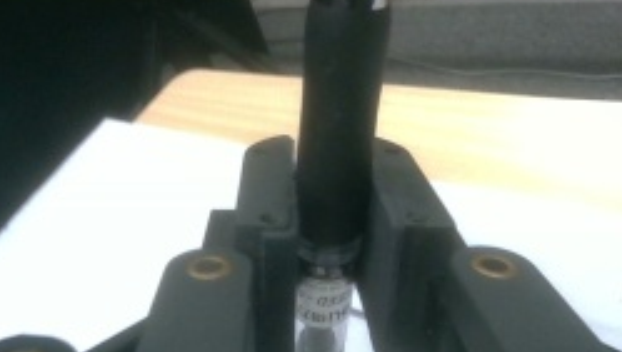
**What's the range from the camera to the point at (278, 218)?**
It's roughly 7.9 centimeters from the lens.

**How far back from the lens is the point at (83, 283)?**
That's 34.1 centimeters.

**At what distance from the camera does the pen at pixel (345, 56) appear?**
It's roughly 7.9 centimeters from the lens.

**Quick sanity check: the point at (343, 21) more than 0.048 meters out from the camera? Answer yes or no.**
Yes.

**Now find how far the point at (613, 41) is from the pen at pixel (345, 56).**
147.2 centimeters or so.

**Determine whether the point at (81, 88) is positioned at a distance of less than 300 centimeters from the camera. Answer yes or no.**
Yes.

